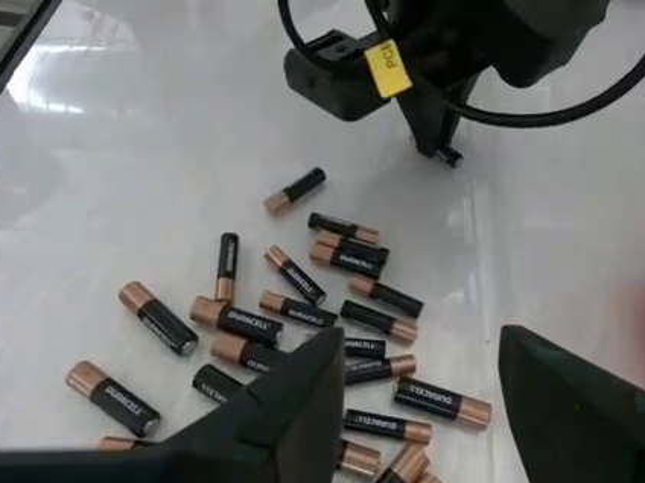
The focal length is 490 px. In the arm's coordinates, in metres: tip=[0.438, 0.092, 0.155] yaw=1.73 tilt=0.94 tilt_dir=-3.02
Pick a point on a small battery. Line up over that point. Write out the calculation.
Small battery: at (85, 380)
Spot straight below the gripper: (384, 476)
Error right in the picture ≈ -0.146 m
Error up in the picture ≈ 0.040 m
Picture right, in the arm's axes = (cos(yaw), sin(yaw)) = (cos(1.73), sin(1.73)) = (-0.159, 0.987)
Picture up, in the arm's axes = (-sin(yaw), cos(yaw)) = (-0.987, -0.159)
Move = error right × picture right + error up × picture up = -0.146 × (-0.159, 0.987) + 0.040 × (-0.987, -0.159) = (-0.016, -0.150) m
Target = tip + move = (0.438, 0.092) + (-0.016, -0.150) = (0.422, -0.058) m
Length of the move = √((-0.016)² + (-0.150)²) = 0.151 m
Lined up already (within 0.02 m)? 0.151 ≥ 0.02, so no
